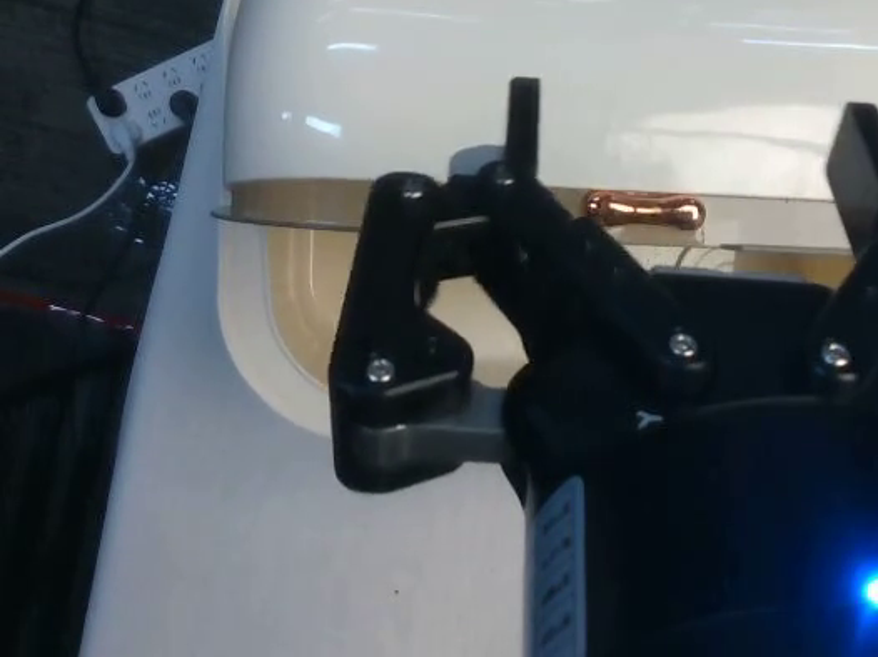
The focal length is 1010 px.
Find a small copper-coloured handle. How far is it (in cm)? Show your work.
Location: (613, 207)
Endpoints: (584, 206), (704, 214)
Size in the image = sqrt((704 - 584)**2 + (214 - 206)**2) = 120 px
Real size ~ 4.3 cm
Distance = focal length * real size / size in the image = 1010 * 4.3 / 120 = 36.2 cm
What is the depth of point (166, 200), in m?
1.439
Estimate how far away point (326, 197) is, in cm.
35.5
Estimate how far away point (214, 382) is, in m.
0.628
